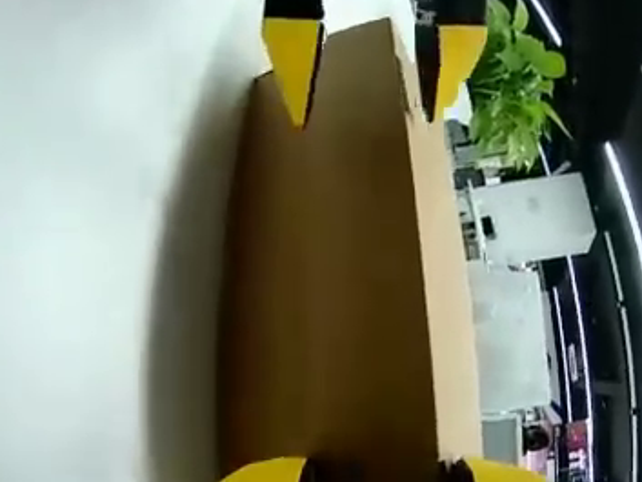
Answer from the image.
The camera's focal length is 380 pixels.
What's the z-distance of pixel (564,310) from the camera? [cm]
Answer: Around 472.7 cm.
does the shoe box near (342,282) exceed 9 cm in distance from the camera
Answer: Yes.
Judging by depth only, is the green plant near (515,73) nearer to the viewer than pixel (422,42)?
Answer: No.
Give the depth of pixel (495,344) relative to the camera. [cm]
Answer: Around 109.1 cm.
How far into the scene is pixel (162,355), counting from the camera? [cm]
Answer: Around 13.3 cm.
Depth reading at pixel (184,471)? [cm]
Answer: Around 12.3 cm.
